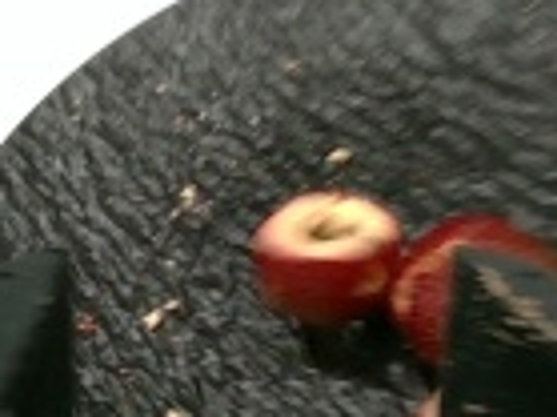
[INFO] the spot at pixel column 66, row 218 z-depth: 22.2 cm
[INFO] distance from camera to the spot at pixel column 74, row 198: 22.5 cm
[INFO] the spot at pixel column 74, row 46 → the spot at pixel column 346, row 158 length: 13.1 cm
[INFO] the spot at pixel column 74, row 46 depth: 30.0 cm
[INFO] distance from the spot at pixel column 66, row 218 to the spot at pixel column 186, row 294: 4.3 cm
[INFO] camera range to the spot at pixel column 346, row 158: 21.4 cm
